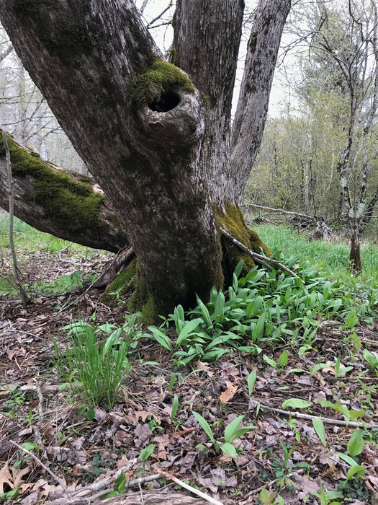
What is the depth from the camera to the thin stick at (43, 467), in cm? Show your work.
Edge pixels: (10, 440), (69, 494)
Actual size across the view ≈ 35.8 cm
Apparent size = √((69 − 10)² + (494 − 440)²) = 80 px
Focal length ≈ 300 px
Distance from the camera = focal length × actual size / apparent size = 300 × 35.8 / 80 = 134.2 cm
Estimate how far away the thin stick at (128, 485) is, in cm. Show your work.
Edge pixels: (90, 501), (158, 473)
Actual size across the view ≈ 31.2 cm
Apparent size = √((158 − 90)² + (501 − 473)²) = 74 px
Distance from the camera = focal length × actual size / apparent size = 300 × 31.2 / 74 = 126.5 cm
